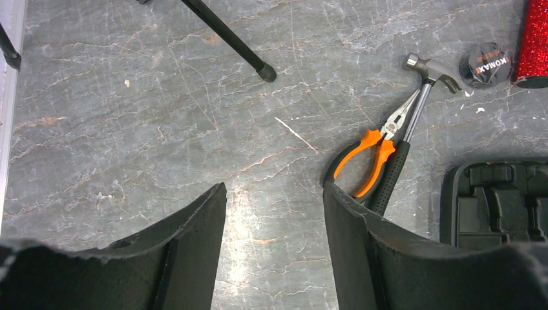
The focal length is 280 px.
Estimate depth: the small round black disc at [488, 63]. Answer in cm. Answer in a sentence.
In this image, the depth of the small round black disc at [488, 63] is roughly 32.9 cm.
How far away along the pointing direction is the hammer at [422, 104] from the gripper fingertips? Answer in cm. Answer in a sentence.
Measured along the approach axis, the fingertips are short of the hammer at [422, 104] by 18.1 cm.
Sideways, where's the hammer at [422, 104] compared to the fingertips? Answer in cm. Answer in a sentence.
To be in line with the hammer at [422, 104], the fingertips should slide 17.6 cm right.
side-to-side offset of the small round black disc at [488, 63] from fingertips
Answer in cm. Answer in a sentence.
The arm's lateral step to align the jaws with the small round black disc at [488, 63] is 25.2 cm right.
